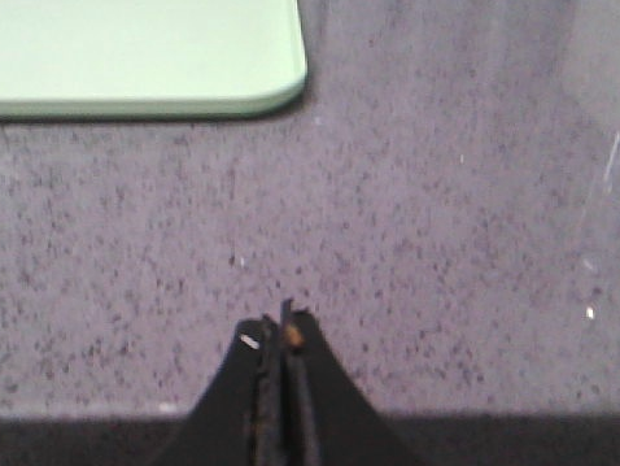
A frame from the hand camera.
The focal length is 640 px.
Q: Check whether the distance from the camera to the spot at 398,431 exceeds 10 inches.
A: no
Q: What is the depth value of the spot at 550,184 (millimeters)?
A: 267 millimeters
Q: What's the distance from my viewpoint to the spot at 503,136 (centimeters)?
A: 29.8 centimeters
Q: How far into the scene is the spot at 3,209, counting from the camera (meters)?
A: 0.243 meters
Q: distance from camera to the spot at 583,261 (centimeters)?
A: 23.0 centimeters
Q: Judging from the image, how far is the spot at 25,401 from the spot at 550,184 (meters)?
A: 0.209 meters
